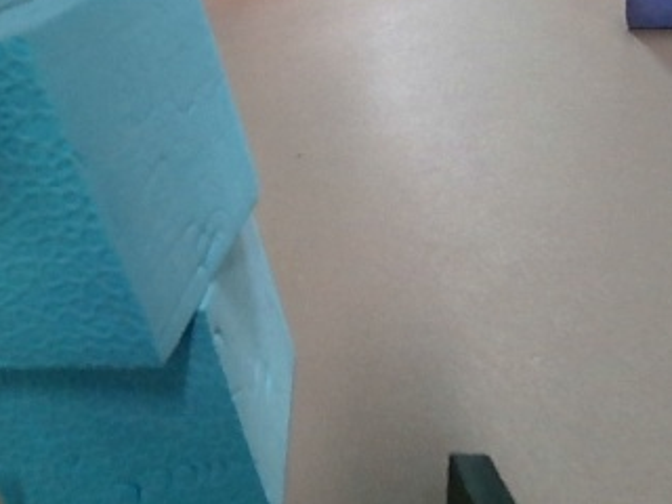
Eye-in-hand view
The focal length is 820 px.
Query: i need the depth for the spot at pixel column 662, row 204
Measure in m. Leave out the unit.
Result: 0.258
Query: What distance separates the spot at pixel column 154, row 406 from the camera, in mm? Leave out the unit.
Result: 161
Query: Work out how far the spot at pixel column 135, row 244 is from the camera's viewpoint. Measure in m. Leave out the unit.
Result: 0.135
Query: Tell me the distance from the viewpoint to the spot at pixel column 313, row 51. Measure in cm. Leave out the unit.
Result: 49.1
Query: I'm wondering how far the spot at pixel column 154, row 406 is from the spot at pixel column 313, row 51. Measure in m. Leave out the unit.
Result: 0.365
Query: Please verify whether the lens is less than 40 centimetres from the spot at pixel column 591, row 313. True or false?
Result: True.
